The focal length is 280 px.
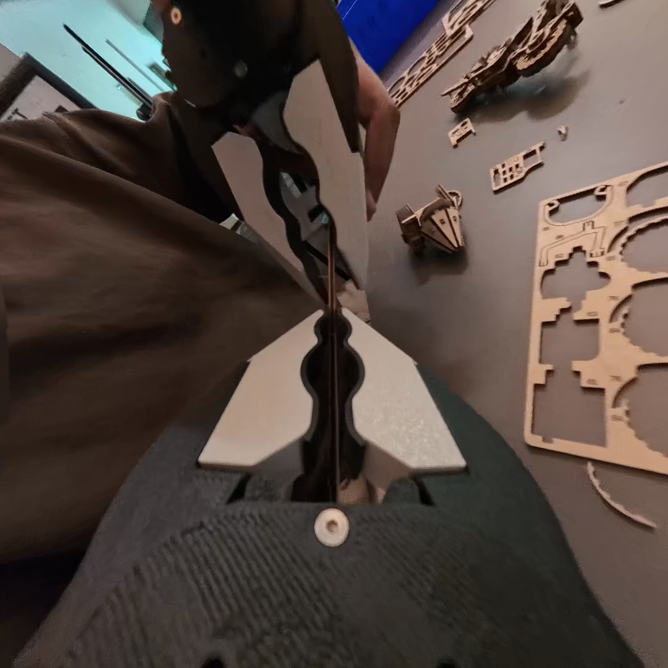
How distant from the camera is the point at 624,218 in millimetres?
157

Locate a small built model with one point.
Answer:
(434, 224)

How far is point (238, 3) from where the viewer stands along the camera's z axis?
121 mm

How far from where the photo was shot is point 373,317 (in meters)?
0.27

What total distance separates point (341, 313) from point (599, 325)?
5.40 inches

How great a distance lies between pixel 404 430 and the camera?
0.235 ft

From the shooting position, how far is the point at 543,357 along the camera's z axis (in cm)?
15.8

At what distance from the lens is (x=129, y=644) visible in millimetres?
38

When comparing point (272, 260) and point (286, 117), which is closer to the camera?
point (286, 117)

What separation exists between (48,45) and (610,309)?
17.401ft

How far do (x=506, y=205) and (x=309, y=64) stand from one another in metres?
0.17

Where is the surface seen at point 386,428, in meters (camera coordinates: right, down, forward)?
(0.014, 0.024, 0.073)

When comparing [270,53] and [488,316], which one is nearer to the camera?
[270,53]

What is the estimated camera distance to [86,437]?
189mm

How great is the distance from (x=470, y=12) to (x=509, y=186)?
358 millimetres

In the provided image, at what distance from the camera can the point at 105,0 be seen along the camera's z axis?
162.61 inches

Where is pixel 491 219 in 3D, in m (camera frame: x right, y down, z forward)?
(0.125, -0.091, 0.223)

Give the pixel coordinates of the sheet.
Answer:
(332,361)

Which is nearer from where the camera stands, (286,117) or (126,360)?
(286,117)

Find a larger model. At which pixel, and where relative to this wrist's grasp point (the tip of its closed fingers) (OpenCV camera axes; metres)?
(517, 54), offset (0.153, -0.219, 0.082)
